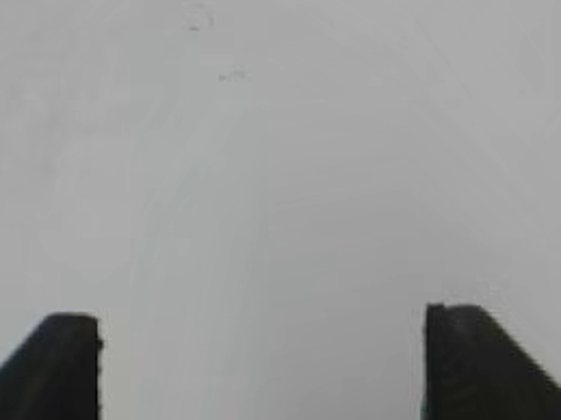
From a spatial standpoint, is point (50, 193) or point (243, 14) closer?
point (50, 193)

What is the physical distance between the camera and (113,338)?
386 mm

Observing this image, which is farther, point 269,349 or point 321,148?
point 321,148

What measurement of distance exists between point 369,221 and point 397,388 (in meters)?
0.070

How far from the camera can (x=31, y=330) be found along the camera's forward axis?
38.7 cm

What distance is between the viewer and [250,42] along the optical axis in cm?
46.6

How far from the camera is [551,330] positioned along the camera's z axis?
388 mm

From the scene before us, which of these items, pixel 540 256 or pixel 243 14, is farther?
pixel 243 14

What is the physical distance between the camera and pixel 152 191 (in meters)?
0.421

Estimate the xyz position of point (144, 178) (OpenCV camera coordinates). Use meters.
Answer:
(-0.055, -0.013, 0.425)

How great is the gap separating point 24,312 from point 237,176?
9.8 centimetres

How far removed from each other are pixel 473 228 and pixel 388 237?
33mm

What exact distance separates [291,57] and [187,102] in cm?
5.1

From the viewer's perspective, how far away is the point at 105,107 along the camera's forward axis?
445 millimetres

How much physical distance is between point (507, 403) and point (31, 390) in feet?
0.140

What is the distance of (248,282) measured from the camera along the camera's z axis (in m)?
0.398

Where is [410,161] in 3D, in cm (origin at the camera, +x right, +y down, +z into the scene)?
(5.3, -2.0, 43.0)

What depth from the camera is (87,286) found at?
1.303 ft

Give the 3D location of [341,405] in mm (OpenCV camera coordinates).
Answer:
(21, 68, 371)

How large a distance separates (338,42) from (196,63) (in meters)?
0.064

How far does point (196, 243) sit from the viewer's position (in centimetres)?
40.8
